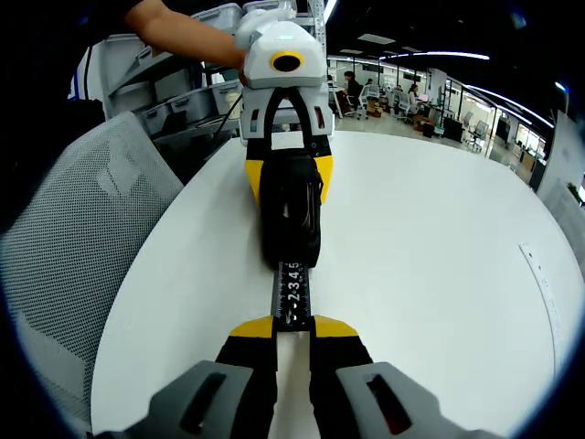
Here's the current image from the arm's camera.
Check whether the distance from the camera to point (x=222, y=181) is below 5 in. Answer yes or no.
No.
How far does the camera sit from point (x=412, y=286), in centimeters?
Around 14.7 cm.
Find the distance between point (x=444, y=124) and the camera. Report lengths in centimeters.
Around 302.2 cm.
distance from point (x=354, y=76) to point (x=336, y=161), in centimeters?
Around 451.6 cm.
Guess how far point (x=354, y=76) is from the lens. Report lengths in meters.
Around 3.226 m.
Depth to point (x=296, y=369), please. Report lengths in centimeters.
Around 10.7 cm.
